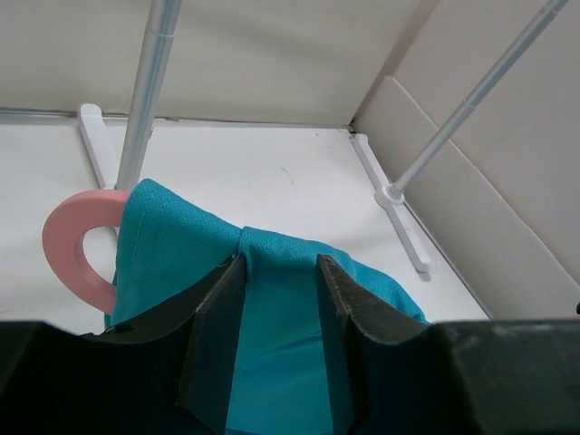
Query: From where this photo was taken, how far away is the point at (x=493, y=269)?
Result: 28.0 inches
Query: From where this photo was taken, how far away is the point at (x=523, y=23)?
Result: 24.1 inches
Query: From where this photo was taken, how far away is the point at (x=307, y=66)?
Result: 27.9 inches
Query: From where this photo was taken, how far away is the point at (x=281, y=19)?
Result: 23.6 inches
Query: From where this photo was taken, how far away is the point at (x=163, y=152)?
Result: 22.3 inches
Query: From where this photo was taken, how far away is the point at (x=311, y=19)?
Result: 24.7 inches
